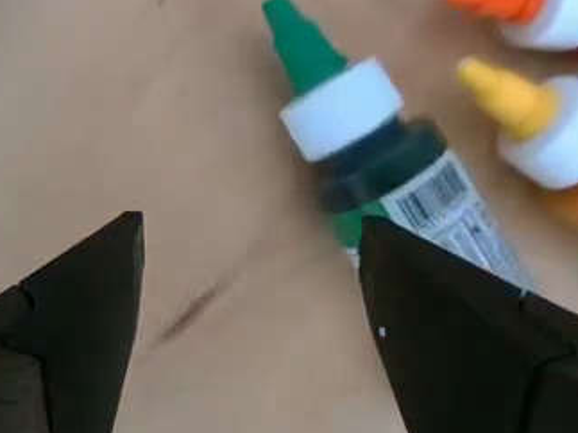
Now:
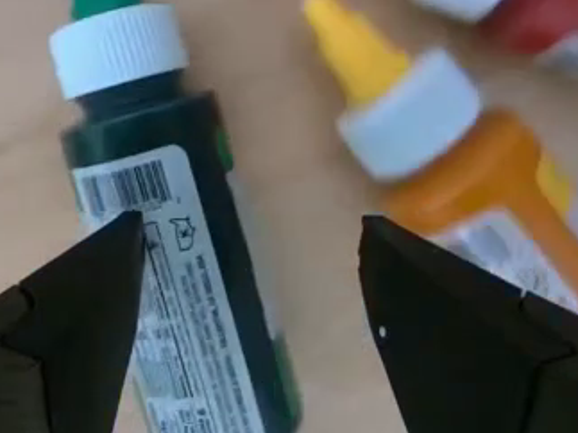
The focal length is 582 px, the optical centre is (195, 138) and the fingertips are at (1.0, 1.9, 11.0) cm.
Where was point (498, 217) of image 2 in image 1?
out of view
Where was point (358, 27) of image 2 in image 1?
[510, 77]
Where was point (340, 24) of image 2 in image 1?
[497, 78]
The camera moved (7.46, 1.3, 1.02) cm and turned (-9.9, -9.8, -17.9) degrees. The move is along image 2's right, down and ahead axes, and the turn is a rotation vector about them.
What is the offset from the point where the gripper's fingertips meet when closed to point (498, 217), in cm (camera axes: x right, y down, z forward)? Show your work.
Match in image 1: out of view, so can't triangulate
Depth by eye ≈ 10.9 cm
Right of the camera = (x - centre x) * depth / focal length = (498 - 195) * 10.9 / 582 = 5.7 cm
Down from the camera = (y - centre y) * depth / focal length = (217 - 138) * 10.9 / 582 = 1.5 cm
Offset = (right, down, depth) - fingertips = (5.7, 1.5, 10.9) - (1.0, 1.9, 11.0) = (4.7, -0.4, -0.1) cm
Is that point where the fingertips would close? maybe
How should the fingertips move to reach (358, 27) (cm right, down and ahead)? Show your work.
Match in image 1: (510, 77)
Lens distortion: small
Without the rotation = (510, 77) rotated by (9.9, 9.8, 17.9) degrees = (681, 93)
Shift in x = 681 - 358 = 323 px
Pixels from centre = 681 - 195 = 486 px
Depth = (focal length * move right - pixels from centre * move ahead) / shift = (582 * 7.46 - 486 * 1.02) / 323 = (4341.72 - 495.72) / 323 = 3846 / 323 = 11.9 cm
Right of the camera = (x - centre x) * depth / focal length = (358 - 195) * 11.9 / 582 = 3.3 cm
Down from the camera = (y - centre y) * depth / focal length = (27 - 138) * 11.9 / 582 = -2.3 cm
Offset = (right, down, depth) - fingertips = (3.3, -2.3, 11.9) - (1.0, 1.9, 11.0) = (2.3, -4.2, 0.9) cm
Is that point where the fingertips would close? no
